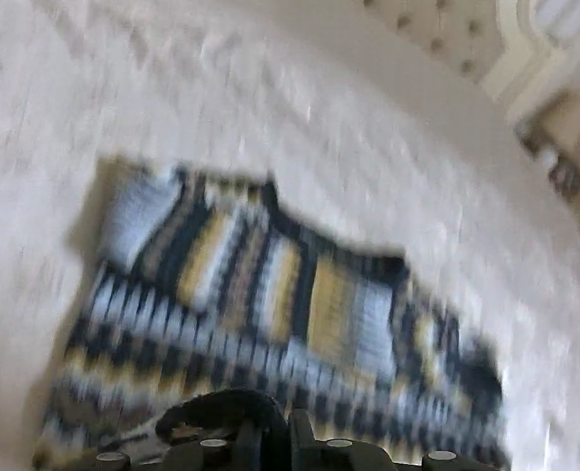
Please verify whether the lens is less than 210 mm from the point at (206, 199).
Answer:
Nope
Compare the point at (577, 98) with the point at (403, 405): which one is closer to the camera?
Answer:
The point at (403, 405)
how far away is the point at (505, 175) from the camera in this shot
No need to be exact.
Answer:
Approx. 1116 mm
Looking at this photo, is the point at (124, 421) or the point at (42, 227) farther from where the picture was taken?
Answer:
The point at (42, 227)
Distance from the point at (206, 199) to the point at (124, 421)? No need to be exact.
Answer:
Approx. 238 mm
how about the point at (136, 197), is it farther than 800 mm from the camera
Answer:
Nope
